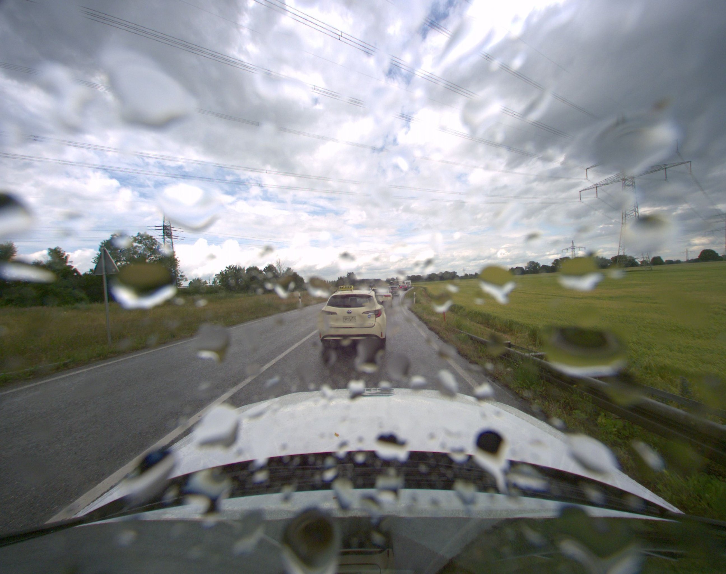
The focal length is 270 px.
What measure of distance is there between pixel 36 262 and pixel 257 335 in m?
47.4

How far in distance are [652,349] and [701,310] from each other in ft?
40.0

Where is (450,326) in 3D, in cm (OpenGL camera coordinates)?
(270, -132, -887)

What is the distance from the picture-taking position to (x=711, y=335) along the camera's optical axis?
911cm

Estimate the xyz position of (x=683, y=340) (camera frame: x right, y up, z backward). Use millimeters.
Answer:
(10055, -1744, -8675)

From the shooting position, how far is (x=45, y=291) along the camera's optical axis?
99.4 feet

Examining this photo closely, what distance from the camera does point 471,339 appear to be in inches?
269

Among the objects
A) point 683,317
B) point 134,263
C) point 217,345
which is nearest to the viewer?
point 217,345

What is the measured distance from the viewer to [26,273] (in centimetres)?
3403

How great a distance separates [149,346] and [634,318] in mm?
19151

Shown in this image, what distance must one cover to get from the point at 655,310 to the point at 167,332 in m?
24.3

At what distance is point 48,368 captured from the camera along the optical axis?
17.8 feet

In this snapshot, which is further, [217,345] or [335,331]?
[217,345]

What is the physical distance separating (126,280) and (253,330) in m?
54.9

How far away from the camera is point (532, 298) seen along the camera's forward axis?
26.7 meters

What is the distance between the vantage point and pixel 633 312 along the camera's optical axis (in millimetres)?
14524

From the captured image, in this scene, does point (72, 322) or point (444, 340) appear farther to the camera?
point (72, 322)

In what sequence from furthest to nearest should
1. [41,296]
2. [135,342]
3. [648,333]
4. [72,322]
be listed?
[41,296], [72,322], [648,333], [135,342]

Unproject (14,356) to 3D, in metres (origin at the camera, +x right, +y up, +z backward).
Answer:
(-9.67, -1.91, -7.43)

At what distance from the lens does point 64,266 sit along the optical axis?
38.1 meters

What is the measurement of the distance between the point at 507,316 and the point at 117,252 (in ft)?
199

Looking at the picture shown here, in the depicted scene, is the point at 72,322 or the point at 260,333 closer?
the point at 260,333

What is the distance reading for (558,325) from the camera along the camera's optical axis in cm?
1148
